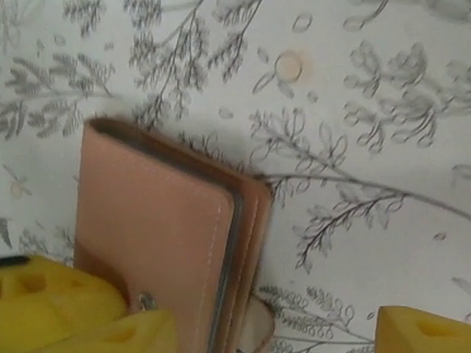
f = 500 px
Relative to the hand, does the wallet at (170, 223) fall on the left or right?

left

What's the camera's distance to the wallet at (170, 223), in cm?

15.1cm

